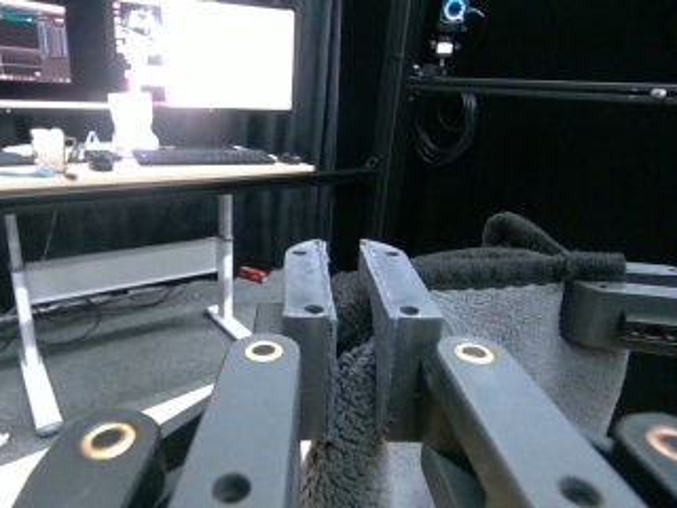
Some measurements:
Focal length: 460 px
The distance between the lens and the point at [180, 128] is 1.82 metres.
Between the point at [559, 130] and the point at [85, 356], the one more in the foreground is the point at [559, 130].
The z-distance from the camera to the point at [223, 142] is 2.06 metres.
Of the pair the point at [312, 94] and the point at [17, 123], the one farther out is the point at [312, 94].
The point at [563, 109] sits 1.19 metres from the camera.
